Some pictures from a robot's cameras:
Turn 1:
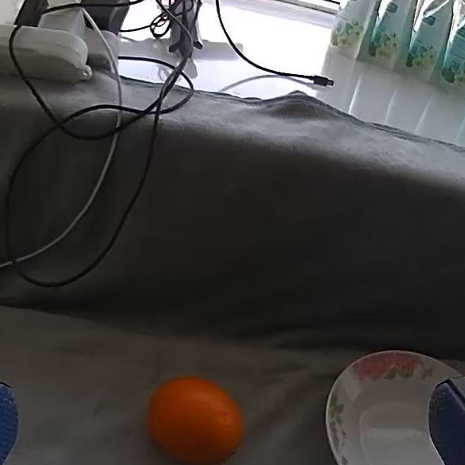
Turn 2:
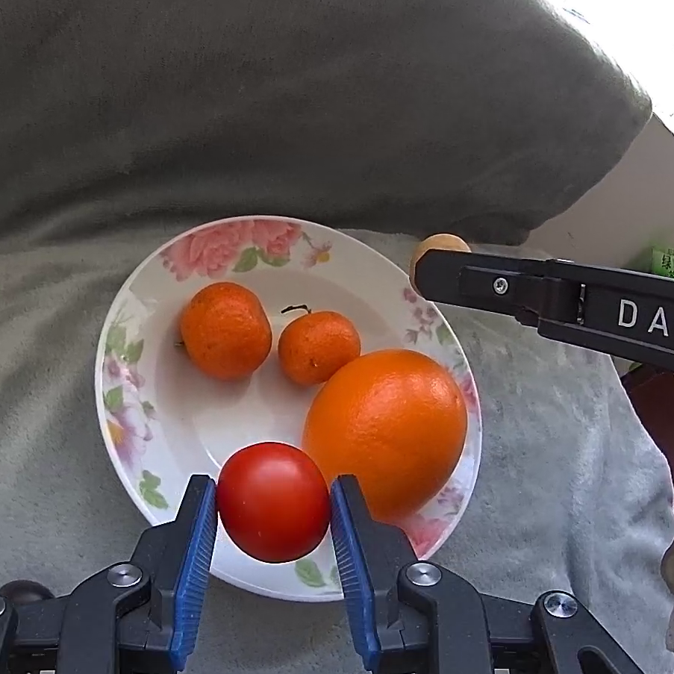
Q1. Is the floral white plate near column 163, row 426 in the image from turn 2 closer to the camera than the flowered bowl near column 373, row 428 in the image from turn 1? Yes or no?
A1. yes

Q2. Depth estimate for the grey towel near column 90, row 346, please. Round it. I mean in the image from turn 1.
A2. 42 cm

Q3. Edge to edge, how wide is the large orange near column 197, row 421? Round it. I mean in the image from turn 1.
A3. 8 cm

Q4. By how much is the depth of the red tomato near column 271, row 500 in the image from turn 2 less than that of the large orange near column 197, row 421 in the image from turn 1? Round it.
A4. 24 cm

